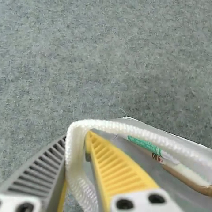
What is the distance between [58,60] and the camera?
0.30 metres

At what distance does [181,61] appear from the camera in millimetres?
345

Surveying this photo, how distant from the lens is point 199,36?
1.192 feet

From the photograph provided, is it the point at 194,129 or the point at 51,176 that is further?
the point at 194,129

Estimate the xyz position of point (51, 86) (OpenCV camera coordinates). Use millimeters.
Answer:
(-81, -29, 293)

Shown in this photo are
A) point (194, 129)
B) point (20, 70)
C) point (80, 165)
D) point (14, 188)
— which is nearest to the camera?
point (14, 188)

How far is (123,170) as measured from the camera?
0.10 m

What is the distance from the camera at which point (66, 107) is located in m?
0.29

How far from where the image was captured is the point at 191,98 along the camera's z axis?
0.33m

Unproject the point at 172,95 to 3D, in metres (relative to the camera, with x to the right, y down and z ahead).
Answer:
(0.104, -0.016, 0.327)

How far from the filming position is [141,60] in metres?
0.33

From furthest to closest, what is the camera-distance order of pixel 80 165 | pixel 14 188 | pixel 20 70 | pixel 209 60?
pixel 209 60 > pixel 20 70 > pixel 80 165 > pixel 14 188

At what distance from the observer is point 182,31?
359 millimetres

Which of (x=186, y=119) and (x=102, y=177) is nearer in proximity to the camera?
(x=102, y=177)

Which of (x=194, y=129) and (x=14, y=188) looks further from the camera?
(x=194, y=129)

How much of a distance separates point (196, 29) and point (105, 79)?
0.19 metres

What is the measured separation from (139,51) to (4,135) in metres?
0.24

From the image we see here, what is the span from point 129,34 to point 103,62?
0.226 ft

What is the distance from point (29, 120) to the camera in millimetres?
276

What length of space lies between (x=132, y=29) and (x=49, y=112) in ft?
0.64

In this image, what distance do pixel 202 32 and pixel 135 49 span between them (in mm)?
130

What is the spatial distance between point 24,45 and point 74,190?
0.842 ft

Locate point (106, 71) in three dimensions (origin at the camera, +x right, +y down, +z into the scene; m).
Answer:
(0.000, -0.054, 0.315)
